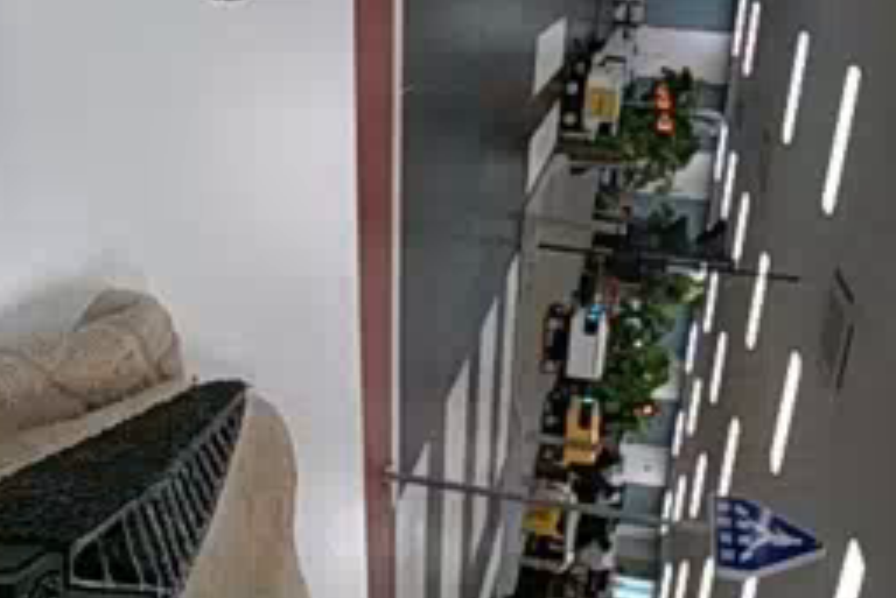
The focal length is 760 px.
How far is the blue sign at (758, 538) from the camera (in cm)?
338.1
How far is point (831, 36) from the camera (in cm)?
717.7
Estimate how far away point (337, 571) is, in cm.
68.6
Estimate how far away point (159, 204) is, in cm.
38.2
